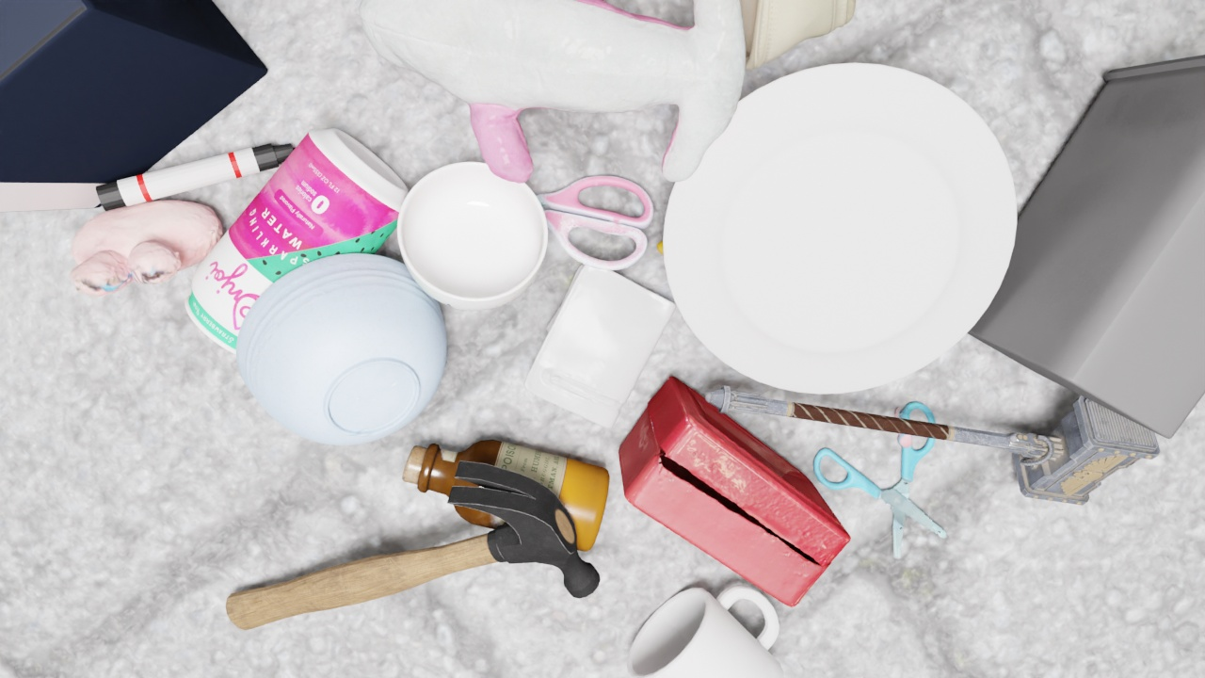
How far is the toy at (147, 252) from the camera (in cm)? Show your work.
Edges: (74, 259), (222, 227)
True size: about 11.0 cm
Size in pixels = sqrt((222 - 74)^2 + (259 - 227)^2) = 151 px
Focal length: about 860 px
Distance = focal length * true size / size in pixels = 860 * 11.0 / 151 = 62.6 cm
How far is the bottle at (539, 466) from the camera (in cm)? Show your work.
Edges: (405, 462), (604, 510)
True size: about 16.1 cm
Size in pixels = sqrt((604 - 405)^2 + (510 - 462)^2) = 205 px
Distance = focal length * true size / size in pixels = 860 * 16.1 / 205 = 67.5 cm
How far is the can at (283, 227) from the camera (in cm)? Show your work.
Edges: (373, 153), (219, 345)
True size: about 17.9 cm
Size in pixels = sqrt((373 - 219)^2 + (345 - 153)^2) = 246 px
Distance = focal length * true size / size in pixels = 860 * 17.9 / 246 = 62.6 cm
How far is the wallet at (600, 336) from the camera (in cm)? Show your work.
Edges: (630, 279), (565, 409)
True size: about 11.4 cm
Size in pixels = sqrt((630 - 565)^2 + (409 - 279)^2) = 145 px
Distance = focal length * true size / size in pixels = 860 * 11.4 / 145 = 67.6 cm
